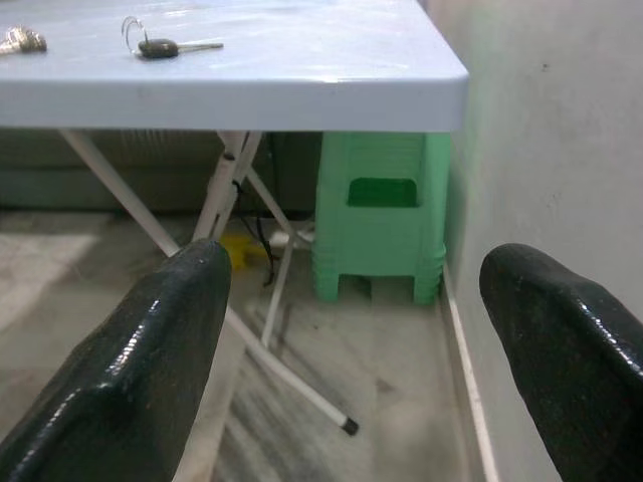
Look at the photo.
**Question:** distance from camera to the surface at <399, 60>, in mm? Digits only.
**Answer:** 323

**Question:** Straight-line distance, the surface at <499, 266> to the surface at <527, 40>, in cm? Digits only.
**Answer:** 67.4

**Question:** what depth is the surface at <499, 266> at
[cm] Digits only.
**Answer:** 9.4

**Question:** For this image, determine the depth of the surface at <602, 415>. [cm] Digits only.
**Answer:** 6.2

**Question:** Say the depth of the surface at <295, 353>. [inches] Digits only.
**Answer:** 38.0

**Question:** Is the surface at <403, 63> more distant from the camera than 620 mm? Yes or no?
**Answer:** No

